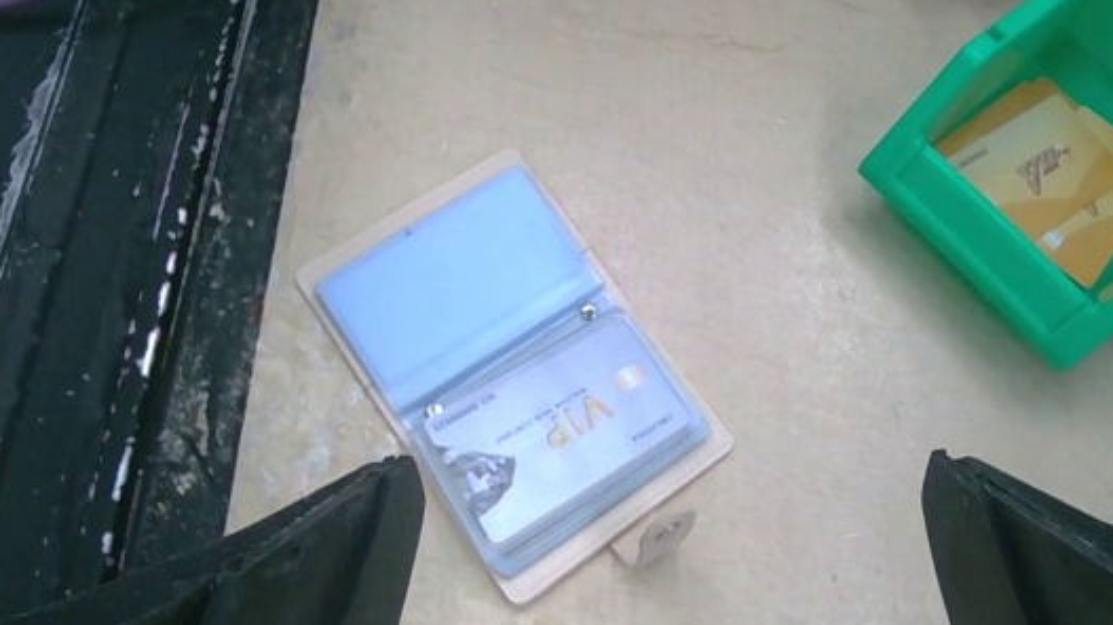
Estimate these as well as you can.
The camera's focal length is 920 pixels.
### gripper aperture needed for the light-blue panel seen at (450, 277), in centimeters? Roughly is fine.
6cm.

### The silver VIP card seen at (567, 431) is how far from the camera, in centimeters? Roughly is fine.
34cm.

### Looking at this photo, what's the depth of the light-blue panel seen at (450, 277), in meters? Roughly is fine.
0.36m.

